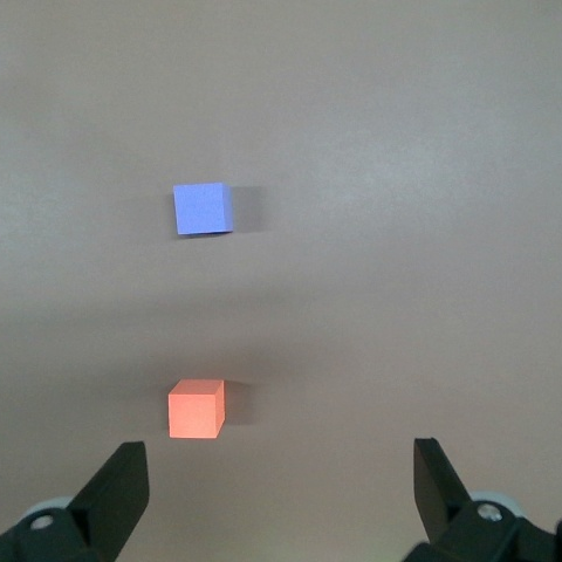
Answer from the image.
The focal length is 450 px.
**Work out how much the end effector should move sideways and vertically to point at the purple block at (201, 210). Give it in cm.**
11.8 to the left, 10.2 up

**If the hand keeps moving straight where it points, how far until the fingertips are level with the purple block at (201, 210) (cm)?**
40.4

